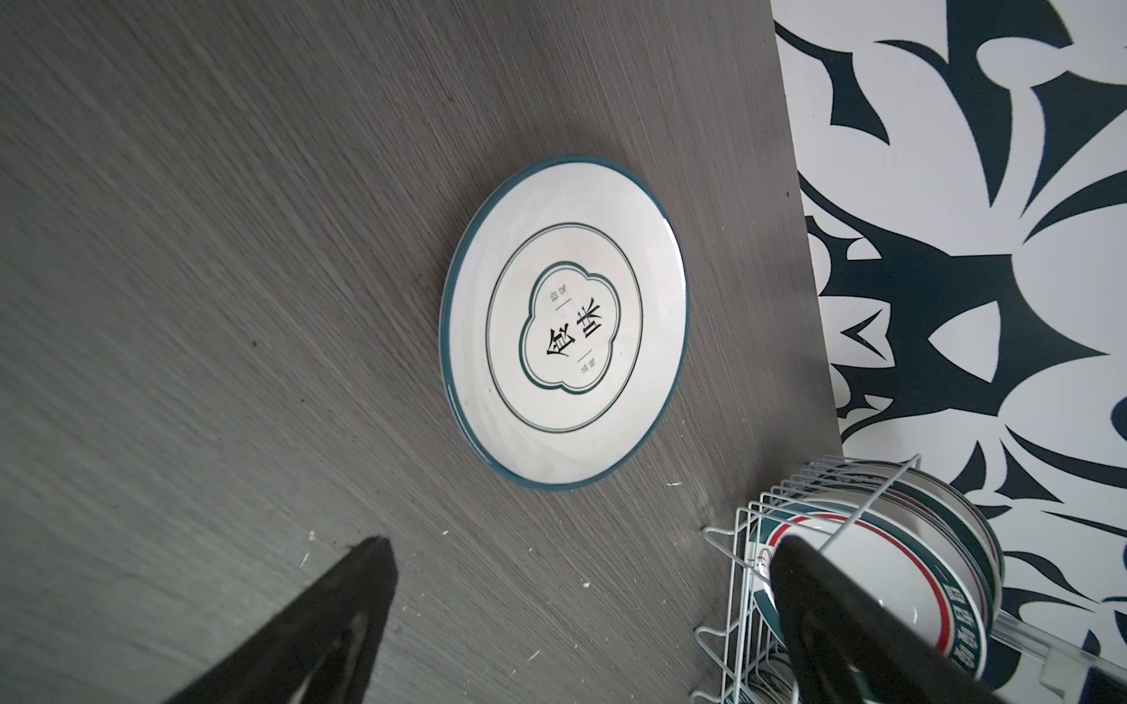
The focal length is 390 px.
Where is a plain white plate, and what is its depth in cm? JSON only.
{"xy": [565, 297], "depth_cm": 25.0}
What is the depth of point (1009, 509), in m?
0.581
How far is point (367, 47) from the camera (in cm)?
18.0
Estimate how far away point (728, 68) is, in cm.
35.1
